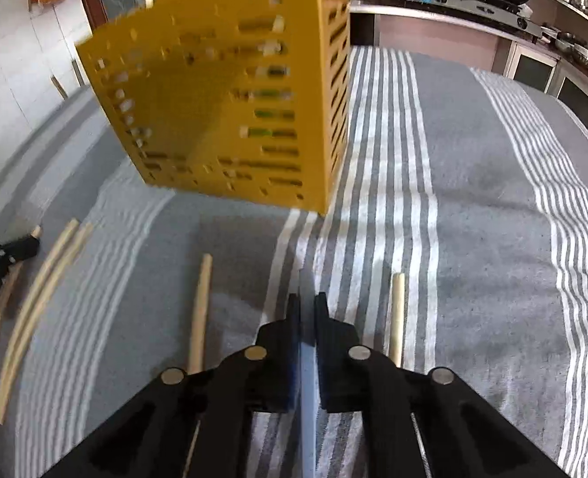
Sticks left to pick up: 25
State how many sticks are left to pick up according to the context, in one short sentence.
There are 25 sticks left to pick up.
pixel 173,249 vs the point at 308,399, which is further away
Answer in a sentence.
Of pixel 173,249 and the point at 308,399, the one farther from the camera is pixel 173,249.
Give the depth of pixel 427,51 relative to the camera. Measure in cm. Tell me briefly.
Looking through the camera, pixel 427,51 is about 73cm away.
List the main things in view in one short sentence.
A yellow slotted container, several thin light-brown sticks, a striped grey and white cloth, and black gripper jaws are in view.
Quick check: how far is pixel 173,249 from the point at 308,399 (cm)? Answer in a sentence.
The 3D distance between pixel 173,249 and the point at 308,399 comes to 12cm.
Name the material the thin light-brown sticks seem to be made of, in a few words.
Wood, by the look
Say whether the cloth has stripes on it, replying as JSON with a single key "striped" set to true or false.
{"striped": true}
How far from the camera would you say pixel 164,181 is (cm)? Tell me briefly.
Pixel 164,181 sits 18cm from the camera.
